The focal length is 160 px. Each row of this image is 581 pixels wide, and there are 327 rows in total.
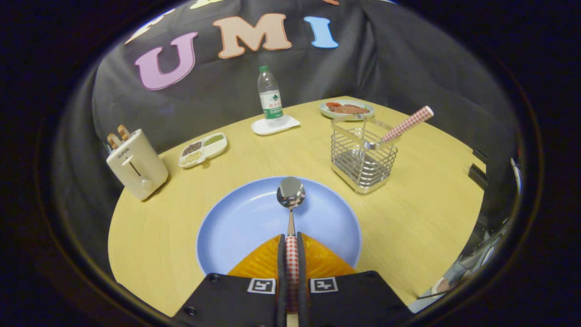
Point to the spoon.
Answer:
[291, 196]

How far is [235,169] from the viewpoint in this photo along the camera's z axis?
323 mm

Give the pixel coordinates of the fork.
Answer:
(406, 124)

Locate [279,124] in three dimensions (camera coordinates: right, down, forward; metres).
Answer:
(-0.033, -0.133, 0.463)

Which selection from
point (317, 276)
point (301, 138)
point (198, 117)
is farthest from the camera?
point (198, 117)

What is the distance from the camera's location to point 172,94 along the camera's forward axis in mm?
444

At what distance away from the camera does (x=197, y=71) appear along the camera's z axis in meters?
0.44

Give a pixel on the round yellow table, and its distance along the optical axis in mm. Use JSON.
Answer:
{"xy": [415, 211], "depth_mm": 172}

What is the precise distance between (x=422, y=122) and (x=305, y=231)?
1.909ft

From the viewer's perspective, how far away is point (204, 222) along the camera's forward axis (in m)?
0.18

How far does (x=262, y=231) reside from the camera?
187mm

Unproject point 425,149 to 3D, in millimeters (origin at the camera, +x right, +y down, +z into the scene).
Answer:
(335, -49, 290)

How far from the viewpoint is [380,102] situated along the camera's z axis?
0.89 m

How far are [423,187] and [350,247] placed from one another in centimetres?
18.5

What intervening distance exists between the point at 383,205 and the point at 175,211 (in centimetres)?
36.5

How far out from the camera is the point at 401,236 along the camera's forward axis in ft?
0.49

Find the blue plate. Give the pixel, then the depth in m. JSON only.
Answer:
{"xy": [241, 225], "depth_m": 0.196}

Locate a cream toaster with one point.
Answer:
[137,163]

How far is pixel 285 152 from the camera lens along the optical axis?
348 mm

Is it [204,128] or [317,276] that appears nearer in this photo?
[317,276]

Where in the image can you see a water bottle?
(270, 97)

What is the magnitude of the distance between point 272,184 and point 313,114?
1.292 ft

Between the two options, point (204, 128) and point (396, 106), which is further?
point (396, 106)
